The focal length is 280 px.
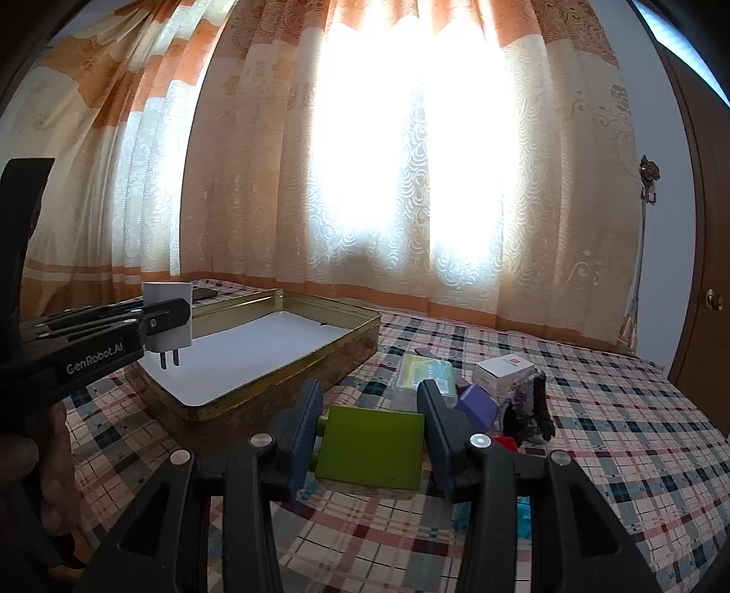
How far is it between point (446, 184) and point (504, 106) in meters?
0.235

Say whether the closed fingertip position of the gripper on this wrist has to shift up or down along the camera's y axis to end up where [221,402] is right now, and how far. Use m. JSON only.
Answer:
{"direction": "down", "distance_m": 0.020}

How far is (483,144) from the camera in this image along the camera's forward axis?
43.5cm

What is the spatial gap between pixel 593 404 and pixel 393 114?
60.0 centimetres

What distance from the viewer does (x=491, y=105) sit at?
406mm

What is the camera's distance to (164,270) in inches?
28.14

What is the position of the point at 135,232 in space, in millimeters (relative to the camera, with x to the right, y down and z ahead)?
(-816, -288, 699)

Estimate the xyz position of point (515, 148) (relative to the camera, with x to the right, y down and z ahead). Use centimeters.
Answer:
(29.7, -33.4, 43.6)

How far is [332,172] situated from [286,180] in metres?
0.107

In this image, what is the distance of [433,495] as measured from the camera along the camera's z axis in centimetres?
15.6

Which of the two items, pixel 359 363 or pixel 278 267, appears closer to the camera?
pixel 359 363

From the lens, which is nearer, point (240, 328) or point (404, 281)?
point (240, 328)

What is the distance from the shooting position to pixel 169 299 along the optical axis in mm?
151

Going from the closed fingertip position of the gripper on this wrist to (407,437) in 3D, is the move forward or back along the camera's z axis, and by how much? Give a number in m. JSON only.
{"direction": "back", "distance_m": 0.034}

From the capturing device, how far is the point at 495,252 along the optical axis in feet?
1.601

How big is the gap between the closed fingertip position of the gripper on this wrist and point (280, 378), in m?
0.103

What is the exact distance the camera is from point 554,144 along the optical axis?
0.380 meters

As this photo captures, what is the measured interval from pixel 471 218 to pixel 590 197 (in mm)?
262

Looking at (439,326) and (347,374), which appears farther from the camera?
(439,326)

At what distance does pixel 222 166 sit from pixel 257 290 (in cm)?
35.3

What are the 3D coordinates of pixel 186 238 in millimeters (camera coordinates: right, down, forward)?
(-515, -216, 652)

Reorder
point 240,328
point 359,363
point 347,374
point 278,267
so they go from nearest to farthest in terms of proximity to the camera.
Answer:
point 347,374 < point 359,363 < point 240,328 < point 278,267

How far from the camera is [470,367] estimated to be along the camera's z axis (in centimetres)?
36.0

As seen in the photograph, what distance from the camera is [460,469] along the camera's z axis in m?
0.068

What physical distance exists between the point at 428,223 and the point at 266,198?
0.378 metres

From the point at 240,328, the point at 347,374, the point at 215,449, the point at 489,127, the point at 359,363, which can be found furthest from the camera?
the point at 489,127

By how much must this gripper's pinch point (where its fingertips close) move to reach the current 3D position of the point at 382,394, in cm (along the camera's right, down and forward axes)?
(1.3, 4.5, 15.0)
